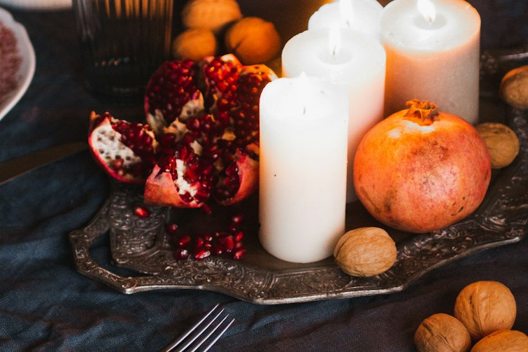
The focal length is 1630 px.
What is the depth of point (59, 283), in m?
1.015
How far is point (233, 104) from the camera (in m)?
1.018
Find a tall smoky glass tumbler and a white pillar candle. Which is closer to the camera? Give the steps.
Tall smoky glass tumbler: pixel (120, 4), depth ≈ 112.1 cm
White pillar candle: pixel (303, 169), depth ≈ 95.1 cm
Depths: 95.1 < 112.1
Closer to the camera: white pillar candle
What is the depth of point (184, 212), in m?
1.040
